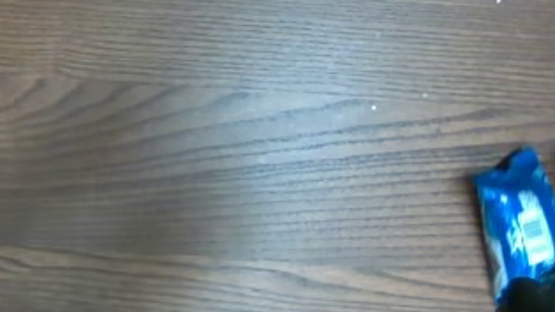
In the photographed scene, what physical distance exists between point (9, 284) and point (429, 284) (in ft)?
0.976

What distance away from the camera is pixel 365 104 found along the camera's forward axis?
0.424 metres

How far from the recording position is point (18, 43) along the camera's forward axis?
388 millimetres

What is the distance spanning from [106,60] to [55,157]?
0.259ft

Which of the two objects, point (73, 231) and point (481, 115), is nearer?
point (73, 231)

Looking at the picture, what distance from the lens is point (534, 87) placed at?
1.447 ft

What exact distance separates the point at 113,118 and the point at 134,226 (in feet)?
0.257

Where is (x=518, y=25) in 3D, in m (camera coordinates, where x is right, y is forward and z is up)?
(0.172, 0.439, 0.095)

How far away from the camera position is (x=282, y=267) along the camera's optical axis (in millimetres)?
419

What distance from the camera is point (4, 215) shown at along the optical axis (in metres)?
0.389

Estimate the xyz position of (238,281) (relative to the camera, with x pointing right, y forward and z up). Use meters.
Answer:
(-0.029, 0.414, -0.088)

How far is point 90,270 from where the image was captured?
1.310 feet

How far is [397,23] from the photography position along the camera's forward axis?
1.398 ft

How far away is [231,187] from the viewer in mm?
412

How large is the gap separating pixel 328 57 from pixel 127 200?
0.177 m

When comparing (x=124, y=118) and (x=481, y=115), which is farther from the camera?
(x=481, y=115)

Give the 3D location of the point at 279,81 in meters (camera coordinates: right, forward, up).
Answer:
(0.000, 0.415, 0.054)

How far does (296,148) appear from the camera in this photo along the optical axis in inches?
16.45

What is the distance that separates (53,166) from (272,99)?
0.164 meters

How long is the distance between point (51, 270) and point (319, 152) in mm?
209
